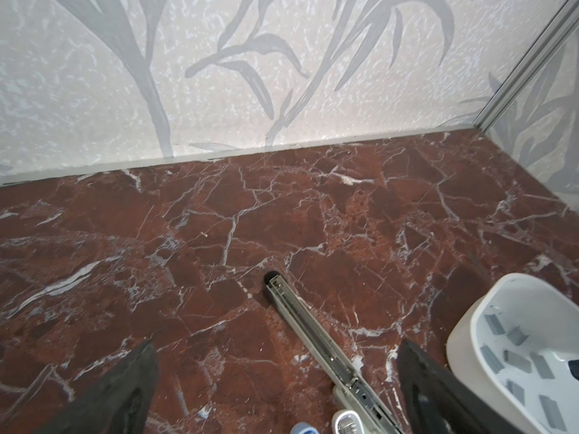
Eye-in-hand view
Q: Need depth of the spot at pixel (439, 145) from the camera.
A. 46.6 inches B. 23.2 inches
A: B
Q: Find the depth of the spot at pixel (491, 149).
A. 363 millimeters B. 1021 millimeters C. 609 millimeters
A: C
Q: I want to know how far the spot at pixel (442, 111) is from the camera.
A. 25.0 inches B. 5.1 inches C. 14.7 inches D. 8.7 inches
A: A
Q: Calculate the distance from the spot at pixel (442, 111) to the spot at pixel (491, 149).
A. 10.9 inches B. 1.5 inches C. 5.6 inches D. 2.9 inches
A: C
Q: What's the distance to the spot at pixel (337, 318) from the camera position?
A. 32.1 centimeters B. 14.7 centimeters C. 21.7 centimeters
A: A
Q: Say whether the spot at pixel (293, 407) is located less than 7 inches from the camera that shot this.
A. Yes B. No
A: B
